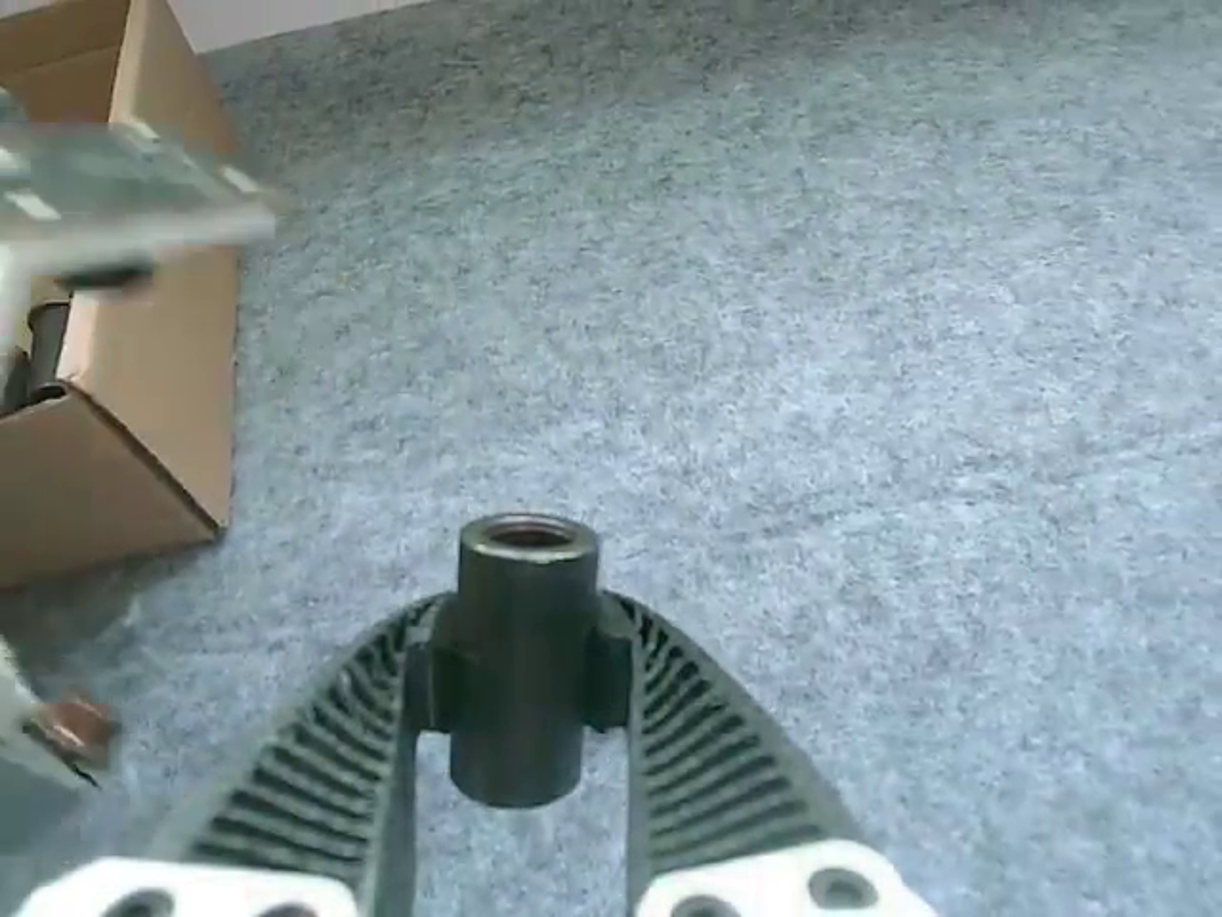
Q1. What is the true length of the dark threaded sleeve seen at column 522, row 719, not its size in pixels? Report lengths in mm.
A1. 38 mm.

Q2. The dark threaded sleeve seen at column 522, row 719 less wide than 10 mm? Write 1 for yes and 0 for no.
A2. 0

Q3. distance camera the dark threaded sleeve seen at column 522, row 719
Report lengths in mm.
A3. 112 mm.

